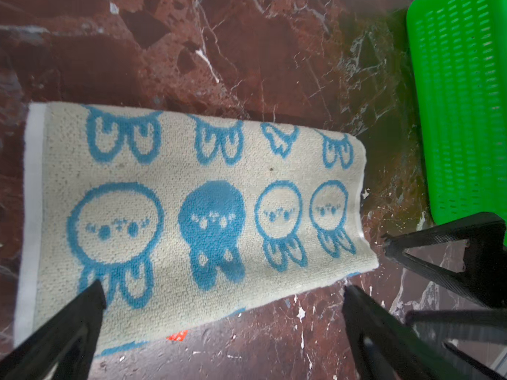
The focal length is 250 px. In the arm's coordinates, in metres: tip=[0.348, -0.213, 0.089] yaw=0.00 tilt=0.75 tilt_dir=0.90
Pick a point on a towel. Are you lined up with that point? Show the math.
Towel: at (200, 212)
Spot straight below the gripper: (168, 261)
Error right in the image ≈ 0.021 m
Error up in the image ≈ 0.026 m
Image right, in the arm's axes = (cos(yaw), sin(yaw)) = (cos(0.00), sin(0.00)) = (1.000, 0.000)
Image up, in the arm's axes = (-sin(yaw), cos(yaw)) = (0.000, 1.000)
Move = error right · image right + error up · image up = 0.021 · (1.000, 0.000) + 0.026 · (0.000, 1.000) = (0.021, 0.026) m
Target = tip + move = (0.348, -0.213) + (0.021, 0.026) = (0.369, -0.187) m
Distance to move = √(0.021² + 0.026²) = 0.033 m
Lined up (within 0.02 m)? 0.033 ≥ 0.02, so no
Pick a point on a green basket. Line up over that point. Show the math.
Green basket: at (482, 32)
Spot straight below the gripper: (168, 261)
Error right in the image ≈ 0.320 m
Error up in the image ≈ 0.193 m
Image right, in the arm's axes = (cos(yaw), sin(yaw)) = (cos(0.00), sin(0.00)) = (1.000, 0.000)
Image up, in the arm's axes = (-sin(yaw), cos(yaw)) = (0.000, 1.000)
Move = error right · image right + error up · image up = 0.320 · (1.000, 0.000) + 0.193 · (0.000, 1.000) = (0.320, 0.193) m
Target = tip + move = (0.348, -0.213) + (0.320, 0.193) = (0.668, -0.020) m
Distance to move = √(0.320² + 0.193²) = 0.374 m
Already lined up (within 0.02 m)? 0.374 ≥ 0.02, so no
